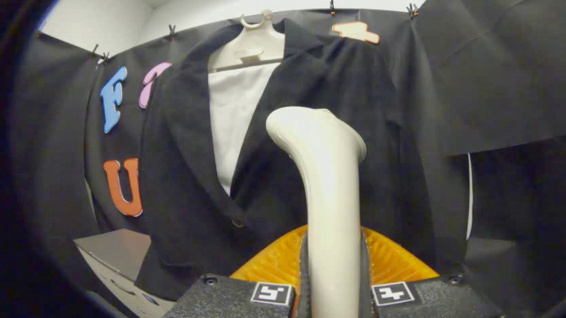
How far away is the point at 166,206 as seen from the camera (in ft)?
0.882

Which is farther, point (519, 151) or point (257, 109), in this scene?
point (519, 151)

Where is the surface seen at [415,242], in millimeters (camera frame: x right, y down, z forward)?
(157, 128, 220)

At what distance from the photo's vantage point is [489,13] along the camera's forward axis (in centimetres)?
23.5

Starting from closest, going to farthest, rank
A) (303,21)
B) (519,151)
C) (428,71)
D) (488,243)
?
(519,151) < (488,243) < (428,71) < (303,21)

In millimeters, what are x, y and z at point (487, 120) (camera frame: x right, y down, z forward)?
(535, -107, 383)

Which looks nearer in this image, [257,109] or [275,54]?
[257,109]

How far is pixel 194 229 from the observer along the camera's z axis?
254mm

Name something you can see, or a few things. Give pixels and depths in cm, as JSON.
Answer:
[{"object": "hanging black jacket", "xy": [309, 84], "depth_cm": 24.3}]

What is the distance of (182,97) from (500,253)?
0.993 metres

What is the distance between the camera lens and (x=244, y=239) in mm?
241

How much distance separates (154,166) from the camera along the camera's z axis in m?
0.286

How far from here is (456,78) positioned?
1.576ft

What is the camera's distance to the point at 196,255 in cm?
24.7

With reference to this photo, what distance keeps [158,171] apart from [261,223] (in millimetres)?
174

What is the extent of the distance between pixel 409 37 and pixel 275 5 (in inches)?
25.57

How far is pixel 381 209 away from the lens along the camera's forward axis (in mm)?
220

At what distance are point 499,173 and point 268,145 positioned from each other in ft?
2.349
